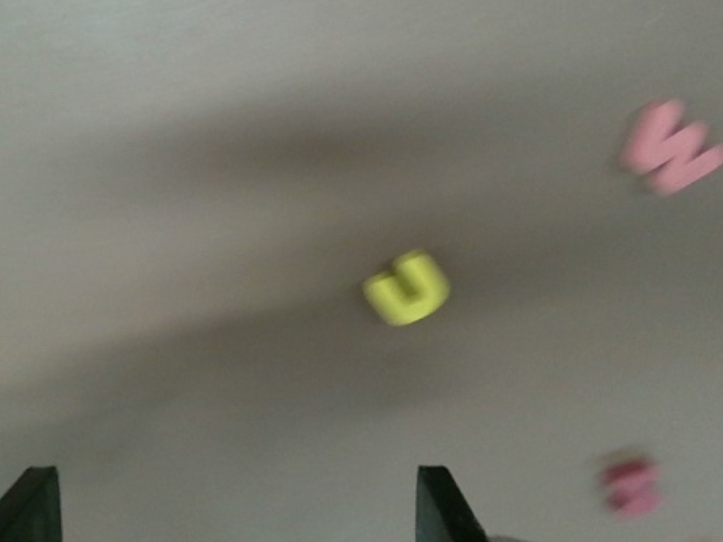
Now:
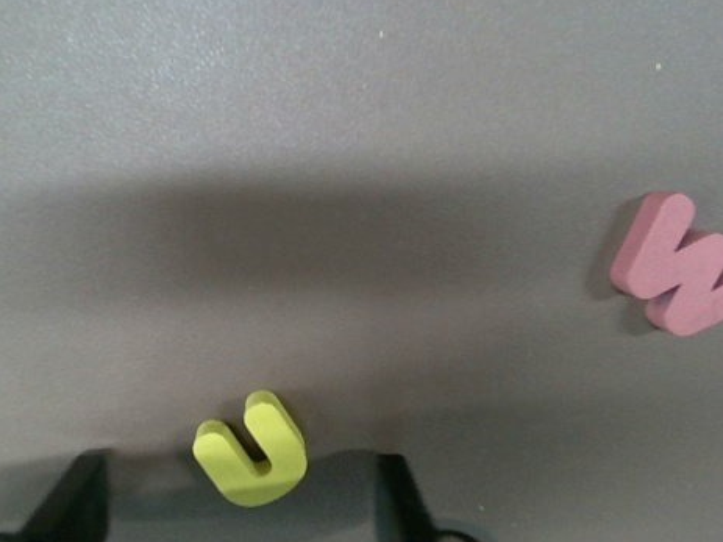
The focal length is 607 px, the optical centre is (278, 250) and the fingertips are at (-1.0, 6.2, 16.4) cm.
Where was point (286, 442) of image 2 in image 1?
[434, 281]
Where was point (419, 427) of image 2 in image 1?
[511, 266]
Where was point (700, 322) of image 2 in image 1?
[682, 183]
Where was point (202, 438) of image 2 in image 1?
[369, 286]
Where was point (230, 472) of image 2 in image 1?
[389, 305]
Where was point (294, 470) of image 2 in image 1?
[438, 298]
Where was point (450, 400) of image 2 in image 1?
[528, 247]
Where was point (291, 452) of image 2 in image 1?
[437, 287]
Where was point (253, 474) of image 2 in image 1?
[406, 303]
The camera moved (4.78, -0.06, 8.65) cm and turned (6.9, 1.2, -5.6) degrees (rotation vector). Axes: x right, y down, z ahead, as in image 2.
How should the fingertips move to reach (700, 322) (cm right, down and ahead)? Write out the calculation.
Same point in image 1: (682, 183)
Lens distortion: small, but there's too little parallax to triangulate reliably
Estimated depth ≈ 14.5 cm
Right of the camera = (x - centre x) · depth / focal length = (700 - 278) · 14.5 / 607 = 10.1 cm
Down from the camera = (y - centre y) · depth / focal length = (322 - 250) · 14.5 / 607 = 1.7 cm
From the fingertips = (right, down, depth) - fingertips = (10.1, 1.7, 14.5) - (-1.0, 6.2, 16.4) = (11.1, -4.5, -1.9) cm
Would closing now pinch that exact spot? no
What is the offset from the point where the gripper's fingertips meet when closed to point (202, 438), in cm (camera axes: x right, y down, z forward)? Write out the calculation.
Same point in image 1: (369, 286)
Lens distortion: small
With the camera's turn undone = (369, 286) rotated by (-6.9, -1.2, 5.6) degrees = (350, 368)
Disparity in x = 350 - 202 = 148 px
Pixels from centre = 350 - 278 = 72 px
Depth = (focal length · move right - pixels from centre · move ahead) / disparity = (607 · 4.78 - 72 · 8.65) / 148 = (2901.46 - 622.8) / 148 = 2278.66 / 148 = 15.4 cm
Right of the camera = (x - centre x) · depth / focal length = (202 - 278) · 15.4 / 607 = -1.9 cm
Down from the camera = (y - centre y) · depth / focal length = (438 - 250) · 15.4 / 607 = 4.8 cm
From the fingertips = (right, down, depth) - fingertips = (-1.9, 4.8, 15.4) - (-1.0, 6.2, 16.4) = (-0.9, -1.4, -1.0) cm
Would closing now pinch that exact spot? maybe
